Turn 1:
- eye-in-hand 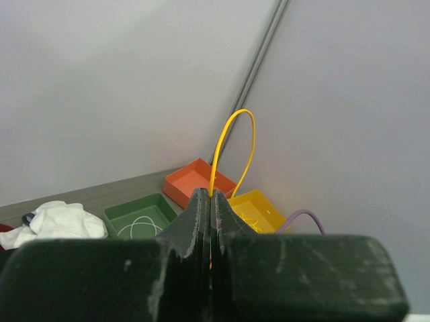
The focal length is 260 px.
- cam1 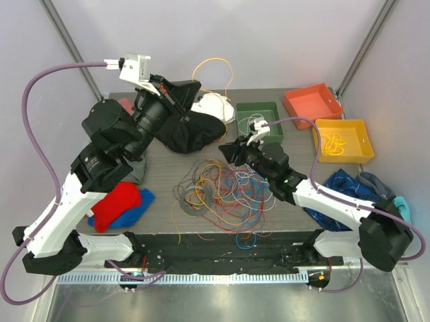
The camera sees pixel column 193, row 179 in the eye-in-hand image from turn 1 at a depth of 100.6 cm.
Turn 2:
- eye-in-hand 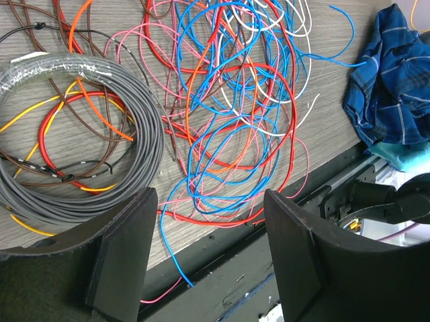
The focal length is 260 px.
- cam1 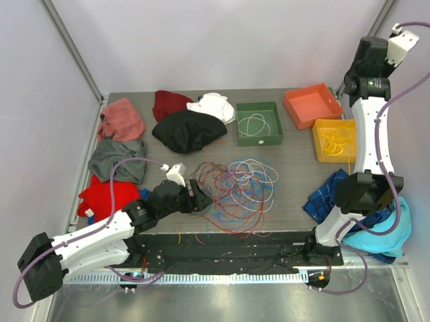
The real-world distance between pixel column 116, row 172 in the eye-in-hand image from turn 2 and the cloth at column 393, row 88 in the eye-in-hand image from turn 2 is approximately 46.9 cm.
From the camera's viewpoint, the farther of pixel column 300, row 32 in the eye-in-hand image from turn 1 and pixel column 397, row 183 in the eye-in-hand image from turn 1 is pixel column 300, row 32 in the eye-in-hand image from turn 1.
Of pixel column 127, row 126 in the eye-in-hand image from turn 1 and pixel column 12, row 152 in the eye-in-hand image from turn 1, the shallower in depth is pixel column 12, row 152 in the eye-in-hand image from turn 1.
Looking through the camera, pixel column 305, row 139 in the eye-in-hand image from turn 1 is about 82.6 cm away.
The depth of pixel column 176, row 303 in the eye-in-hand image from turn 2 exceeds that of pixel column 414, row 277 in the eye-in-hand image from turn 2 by 20.8 cm.
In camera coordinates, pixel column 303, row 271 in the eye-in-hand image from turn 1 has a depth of 3.1 cm.
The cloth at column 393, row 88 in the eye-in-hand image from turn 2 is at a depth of 44.4 cm.
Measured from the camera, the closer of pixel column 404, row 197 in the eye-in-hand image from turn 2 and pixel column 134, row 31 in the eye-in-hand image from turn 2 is pixel column 134, row 31 in the eye-in-hand image from turn 2.
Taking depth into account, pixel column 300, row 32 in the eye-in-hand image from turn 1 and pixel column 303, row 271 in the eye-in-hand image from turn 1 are 88.2 cm apart.
